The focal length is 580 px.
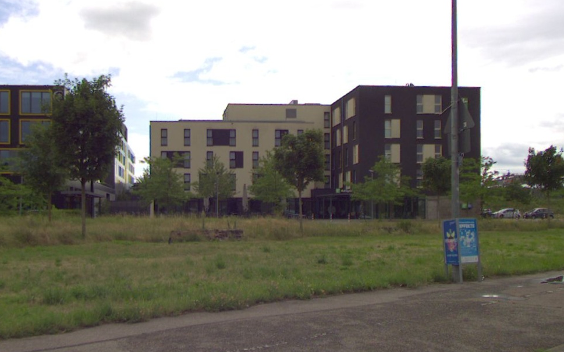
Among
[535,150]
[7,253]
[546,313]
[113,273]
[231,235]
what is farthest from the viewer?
[535,150]

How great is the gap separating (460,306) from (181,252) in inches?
425

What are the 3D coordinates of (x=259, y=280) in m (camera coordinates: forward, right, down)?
(11.28, -0.46, 1.96)

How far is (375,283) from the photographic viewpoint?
10.7m

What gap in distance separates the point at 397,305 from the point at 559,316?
2077 millimetres

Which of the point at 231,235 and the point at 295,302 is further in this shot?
the point at 231,235

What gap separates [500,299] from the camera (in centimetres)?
942

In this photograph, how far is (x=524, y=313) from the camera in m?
8.42

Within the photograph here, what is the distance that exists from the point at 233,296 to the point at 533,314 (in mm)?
4104

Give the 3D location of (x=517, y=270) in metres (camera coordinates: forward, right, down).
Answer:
(13.77, 5.23, 2.07)

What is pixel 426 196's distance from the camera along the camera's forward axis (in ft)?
218

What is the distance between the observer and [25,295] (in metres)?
8.42

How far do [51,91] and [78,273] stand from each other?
12550mm

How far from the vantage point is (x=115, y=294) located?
840 cm

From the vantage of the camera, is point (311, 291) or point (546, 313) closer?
point (546, 313)

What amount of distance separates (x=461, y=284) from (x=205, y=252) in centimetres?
881

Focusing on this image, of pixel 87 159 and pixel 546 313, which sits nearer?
pixel 546 313

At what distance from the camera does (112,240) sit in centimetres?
2233

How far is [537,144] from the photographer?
46.2m

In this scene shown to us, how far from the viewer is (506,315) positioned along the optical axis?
826cm

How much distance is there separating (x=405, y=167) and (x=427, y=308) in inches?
2648

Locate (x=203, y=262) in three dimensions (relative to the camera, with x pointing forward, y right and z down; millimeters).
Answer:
(14035, -1954, 2037)

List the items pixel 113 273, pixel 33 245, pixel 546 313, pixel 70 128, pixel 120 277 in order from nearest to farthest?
1. pixel 546 313
2. pixel 120 277
3. pixel 113 273
4. pixel 33 245
5. pixel 70 128
